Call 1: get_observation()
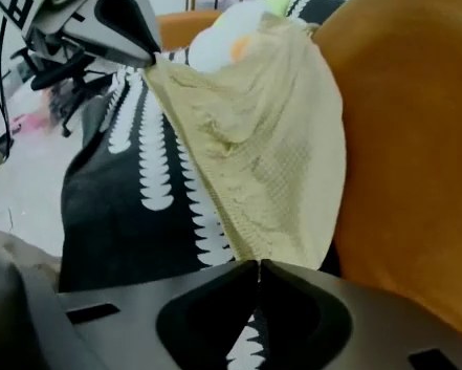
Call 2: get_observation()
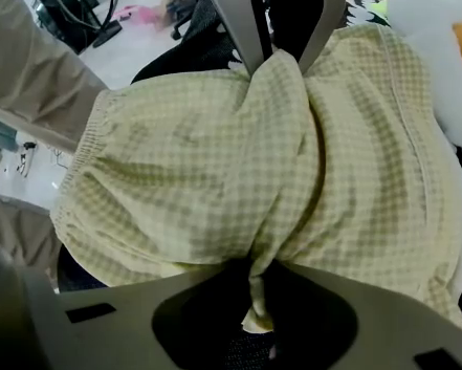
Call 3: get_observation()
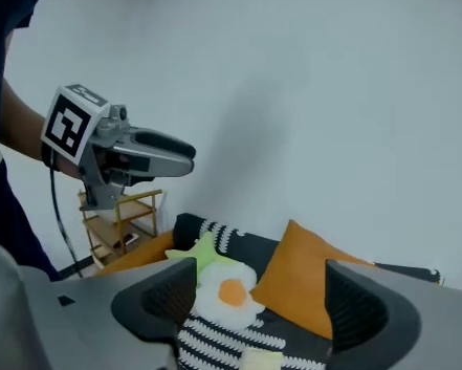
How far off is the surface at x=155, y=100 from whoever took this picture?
41.7 in.
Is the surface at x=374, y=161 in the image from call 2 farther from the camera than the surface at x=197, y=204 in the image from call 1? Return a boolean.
False
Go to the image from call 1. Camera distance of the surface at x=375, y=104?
4.3 in.
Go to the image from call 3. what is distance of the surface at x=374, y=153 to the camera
20.8 in.
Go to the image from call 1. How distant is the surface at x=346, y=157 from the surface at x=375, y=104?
2.6 in.
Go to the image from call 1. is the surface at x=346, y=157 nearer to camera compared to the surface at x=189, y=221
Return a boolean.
True
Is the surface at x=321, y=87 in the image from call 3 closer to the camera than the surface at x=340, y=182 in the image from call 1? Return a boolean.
False
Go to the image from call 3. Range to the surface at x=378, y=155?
20.5 in.
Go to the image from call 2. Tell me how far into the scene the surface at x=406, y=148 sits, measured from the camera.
3.4 in.
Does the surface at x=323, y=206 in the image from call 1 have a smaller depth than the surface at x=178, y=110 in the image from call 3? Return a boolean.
True
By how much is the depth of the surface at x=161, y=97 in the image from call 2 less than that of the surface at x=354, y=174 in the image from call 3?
17.9 in.
